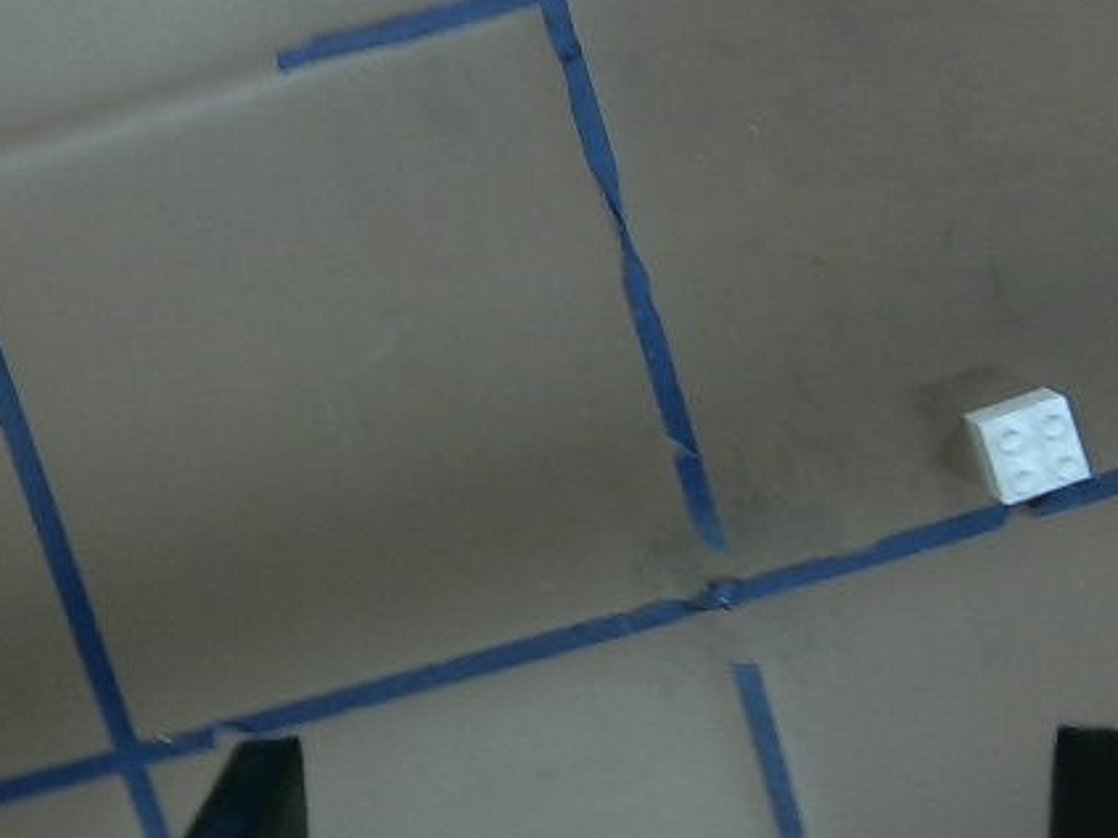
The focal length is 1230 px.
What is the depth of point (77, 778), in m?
0.479
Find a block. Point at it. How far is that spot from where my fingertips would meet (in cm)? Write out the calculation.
Where the fingertips would meet: pixel (671, 762), depth: about 16.0 cm
Block: pixel (1026, 437), depth: about 44.0 cm
Forward = object depth - fingertip depth = 44.0 - 16.0 = 28.0 cm
Right of the fingertips: about 14.7 cm
Down from the fingertips: about -1.6 cm
Distance = sqrt(forward^2 + right^2 + down^2) = sqrt(28.0^2 + 14.7^2 + (-1.6)^2) = 31.7 cm
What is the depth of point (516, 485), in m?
0.465
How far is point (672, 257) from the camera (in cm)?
45.4
